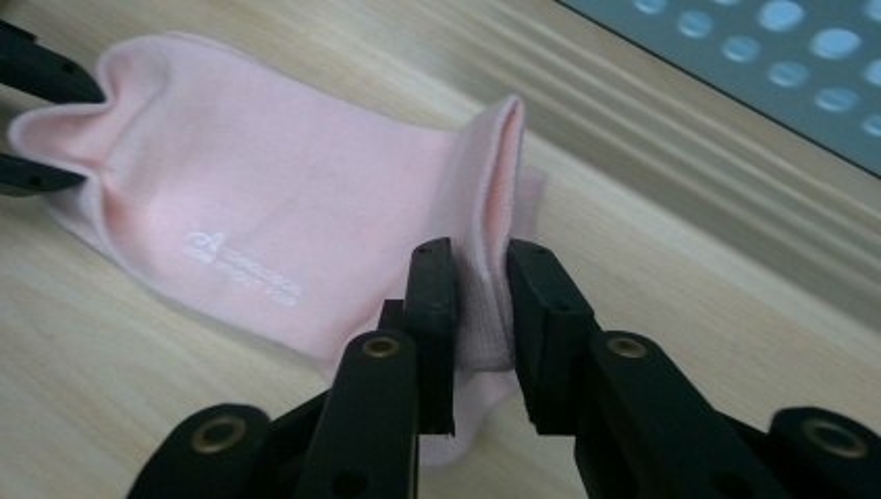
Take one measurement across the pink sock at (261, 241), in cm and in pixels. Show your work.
True size ≈ 8.1 cm
Edge pixels: (245, 328), (293, 81)
Size in pixels = √((293 − 245)² + (328 − 81)²) = 252 px
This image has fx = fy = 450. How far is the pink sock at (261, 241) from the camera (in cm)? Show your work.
Distance = focal length × true size ÷ size in pixels = 450 × 8.1 ÷ 252 = 14.5 cm
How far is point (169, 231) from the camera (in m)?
0.135
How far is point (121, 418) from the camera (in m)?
0.142
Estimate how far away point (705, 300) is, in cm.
14.4
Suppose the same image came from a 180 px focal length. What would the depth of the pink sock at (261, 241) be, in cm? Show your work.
Distance = focal length × true size ÷ size in pixels = 180 × 8.1 ÷ 252 = 5.8 cm
